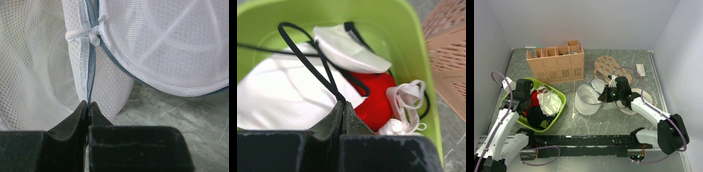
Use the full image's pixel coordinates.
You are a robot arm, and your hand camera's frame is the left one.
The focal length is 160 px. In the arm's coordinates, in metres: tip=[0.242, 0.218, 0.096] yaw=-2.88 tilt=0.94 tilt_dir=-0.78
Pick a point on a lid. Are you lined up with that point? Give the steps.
Lid: pixel (173, 43)
Where the gripper would land if lowered vertically: (107, 99)
Error right in the picture ≈ 0.067 m
Error up in the picture ≈ 0.054 m
Picture right, in the arm's axes = (cos(yaw), sin(yaw)) = (cos(-2.88), sin(-2.88)) = (-0.966, -0.259)
Picture up, in the arm's axes = (-sin(yaw), cos(yaw)) = (0.259, -0.966)
Move = error right × picture right + error up × picture up = 0.067 × (-0.966, -0.259) + 0.054 × (0.259, -0.966) = (-0.051, -0.070) m
Goal = tip + move = (0.242, 0.218) + (-0.051, -0.070) = (0.191, 0.148) m
Distance to move = √((-0.051)² + (-0.070)²) = 0.087 m
Lined up (within 0.02 m)? 0.087 ≥ 0.02, so no
